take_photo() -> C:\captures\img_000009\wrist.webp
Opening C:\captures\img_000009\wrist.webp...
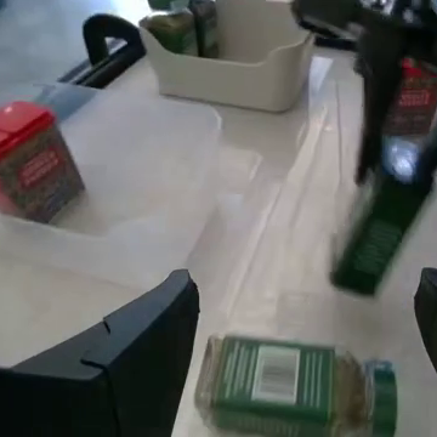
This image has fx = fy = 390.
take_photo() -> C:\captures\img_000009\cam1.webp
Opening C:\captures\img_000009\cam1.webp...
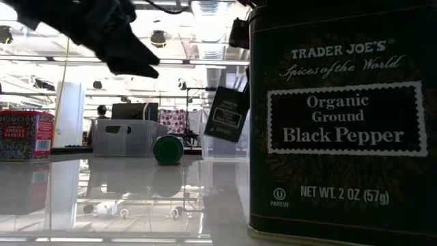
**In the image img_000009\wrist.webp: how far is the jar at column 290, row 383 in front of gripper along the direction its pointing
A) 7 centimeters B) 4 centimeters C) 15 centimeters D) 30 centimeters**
A

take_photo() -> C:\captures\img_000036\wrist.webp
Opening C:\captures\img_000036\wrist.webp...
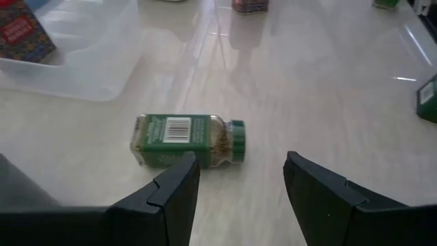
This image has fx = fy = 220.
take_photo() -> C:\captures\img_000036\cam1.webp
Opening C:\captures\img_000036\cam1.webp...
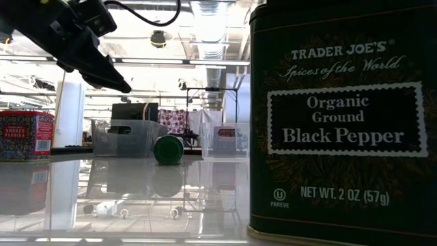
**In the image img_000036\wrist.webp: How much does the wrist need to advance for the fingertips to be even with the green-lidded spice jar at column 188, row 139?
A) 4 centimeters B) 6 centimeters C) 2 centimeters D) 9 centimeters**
D

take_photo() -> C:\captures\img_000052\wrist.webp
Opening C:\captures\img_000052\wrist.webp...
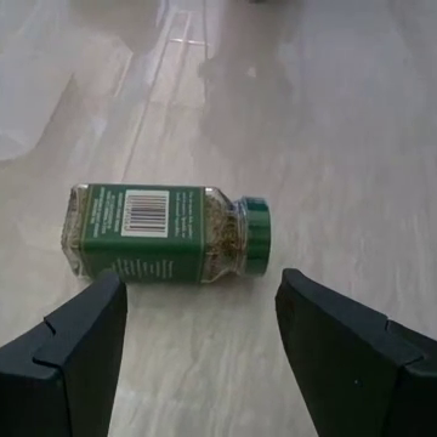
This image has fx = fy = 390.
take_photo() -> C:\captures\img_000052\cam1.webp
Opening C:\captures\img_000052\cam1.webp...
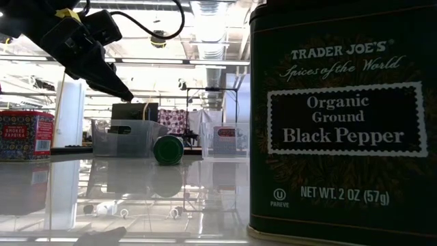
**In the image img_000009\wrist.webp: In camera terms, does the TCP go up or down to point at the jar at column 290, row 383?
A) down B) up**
A

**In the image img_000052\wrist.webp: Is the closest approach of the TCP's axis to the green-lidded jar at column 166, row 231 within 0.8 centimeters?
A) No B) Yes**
A

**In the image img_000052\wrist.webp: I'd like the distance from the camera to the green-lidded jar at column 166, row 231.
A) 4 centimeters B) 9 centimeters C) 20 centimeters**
C

